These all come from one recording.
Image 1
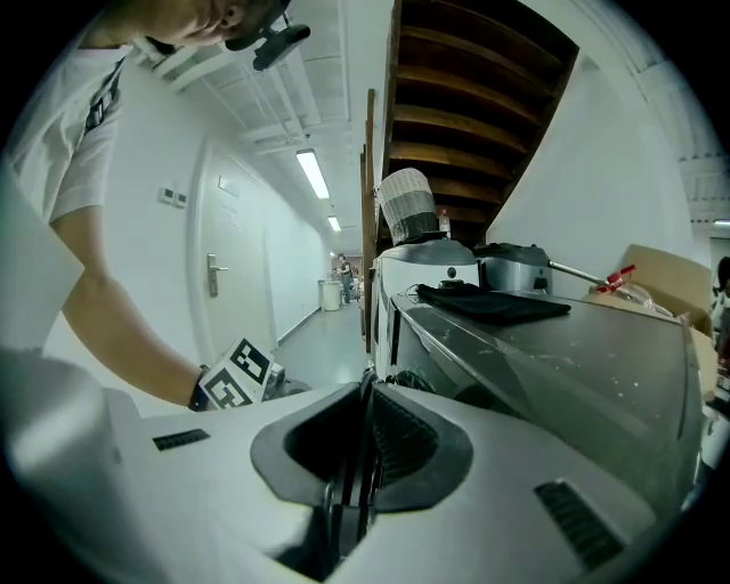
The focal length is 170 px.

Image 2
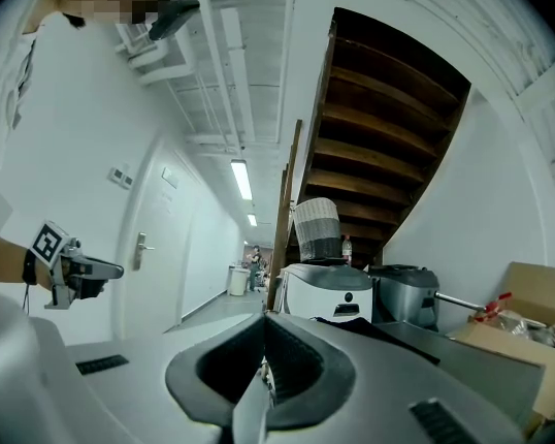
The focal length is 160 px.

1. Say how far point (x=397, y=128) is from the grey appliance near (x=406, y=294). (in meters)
1.27
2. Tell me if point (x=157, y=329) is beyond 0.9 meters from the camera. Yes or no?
yes
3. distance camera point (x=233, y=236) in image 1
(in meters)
1.30
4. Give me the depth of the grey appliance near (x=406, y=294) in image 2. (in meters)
0.84
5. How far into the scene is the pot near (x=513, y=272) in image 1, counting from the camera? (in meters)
0.88
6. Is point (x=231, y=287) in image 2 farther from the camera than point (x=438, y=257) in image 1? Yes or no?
yes
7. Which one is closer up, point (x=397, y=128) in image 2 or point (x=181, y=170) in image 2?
point (x=397, y=128) in image 2
